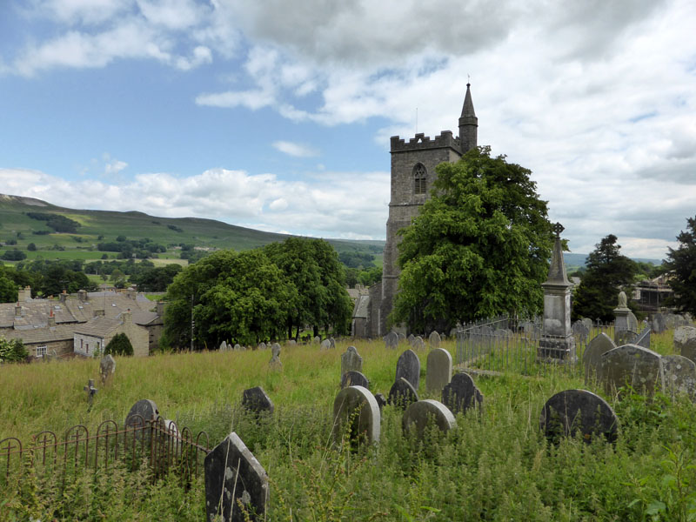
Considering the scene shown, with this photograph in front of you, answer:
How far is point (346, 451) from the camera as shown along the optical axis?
15.1ft

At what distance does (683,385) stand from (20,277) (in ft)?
296

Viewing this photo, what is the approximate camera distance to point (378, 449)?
4.90m

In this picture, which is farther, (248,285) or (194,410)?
(248,285)

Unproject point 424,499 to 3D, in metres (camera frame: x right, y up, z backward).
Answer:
(0.59, -1.83, -3.27)

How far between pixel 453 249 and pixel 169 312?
2160cm

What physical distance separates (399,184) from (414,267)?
13800mm

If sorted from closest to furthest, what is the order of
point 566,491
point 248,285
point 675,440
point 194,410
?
point 566,491 < point 675,440 < point 194,410 < point 248,285

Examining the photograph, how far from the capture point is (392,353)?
13.0 metres

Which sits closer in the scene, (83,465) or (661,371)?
(83,465)

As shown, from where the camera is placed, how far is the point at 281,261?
3438 centimetres

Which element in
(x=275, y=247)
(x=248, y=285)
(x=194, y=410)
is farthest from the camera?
(x=275, y=247)

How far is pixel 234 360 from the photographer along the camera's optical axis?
12391mm

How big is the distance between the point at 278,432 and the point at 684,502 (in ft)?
14.3

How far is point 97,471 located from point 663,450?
19.3ft

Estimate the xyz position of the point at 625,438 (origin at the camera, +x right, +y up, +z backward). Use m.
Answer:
(2.98, -1.91, -4.57)

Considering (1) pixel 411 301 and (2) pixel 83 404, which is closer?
(2) pixel 83 404

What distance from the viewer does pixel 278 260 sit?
34.4m

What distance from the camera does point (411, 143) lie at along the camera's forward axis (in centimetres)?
3186

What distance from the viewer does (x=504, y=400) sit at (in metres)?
6.98

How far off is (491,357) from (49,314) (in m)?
45.0

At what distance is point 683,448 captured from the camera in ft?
13.6

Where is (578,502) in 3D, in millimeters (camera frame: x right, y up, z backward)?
(1801, -1890, -3336)
